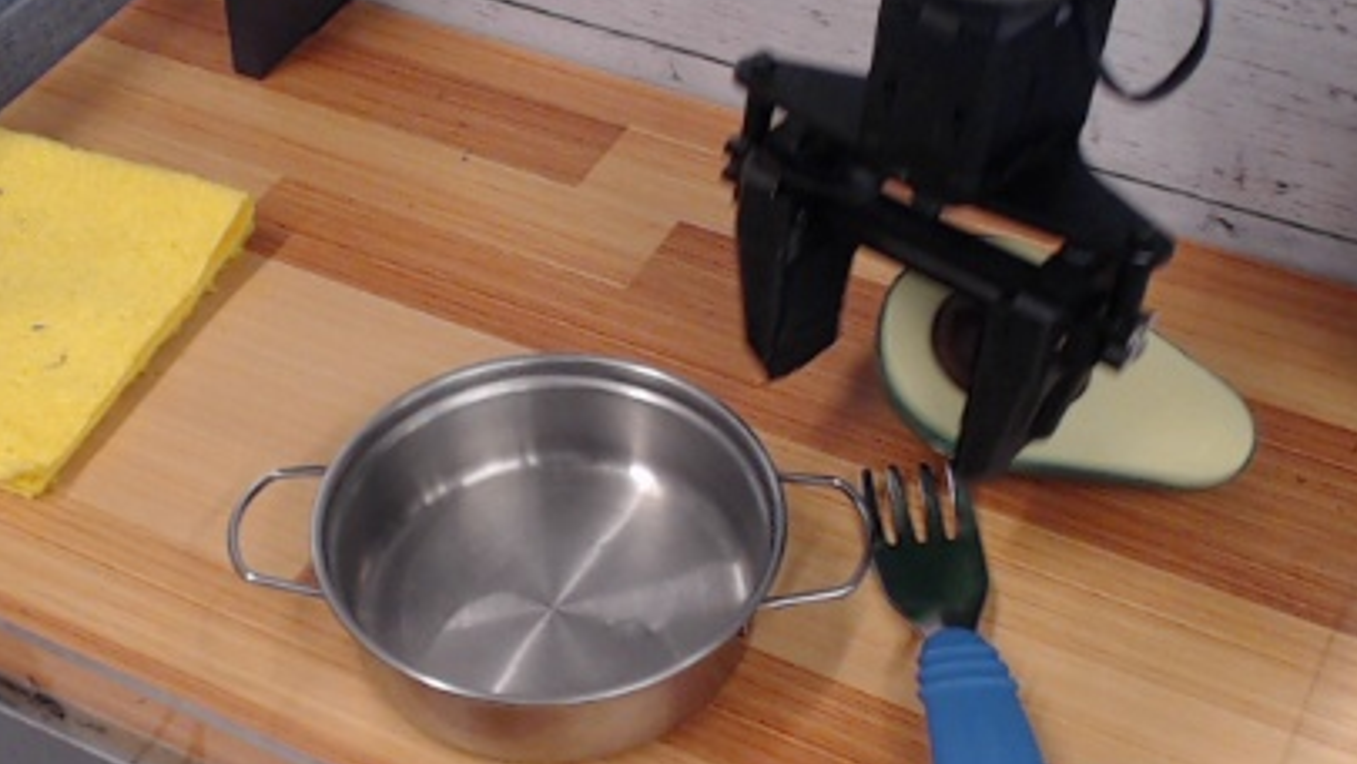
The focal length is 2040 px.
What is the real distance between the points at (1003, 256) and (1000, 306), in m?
0.017
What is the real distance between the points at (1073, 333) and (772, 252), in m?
0.070
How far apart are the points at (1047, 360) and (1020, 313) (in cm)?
1.1
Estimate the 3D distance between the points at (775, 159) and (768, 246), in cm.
1.9
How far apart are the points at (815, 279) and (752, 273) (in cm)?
1.6
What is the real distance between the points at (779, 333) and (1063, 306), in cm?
7.5
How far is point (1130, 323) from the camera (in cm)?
40.2
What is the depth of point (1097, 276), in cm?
40.2
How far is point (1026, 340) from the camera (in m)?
0.405
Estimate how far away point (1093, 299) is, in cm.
40.6
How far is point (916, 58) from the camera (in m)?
0.395
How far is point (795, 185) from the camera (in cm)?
43.4
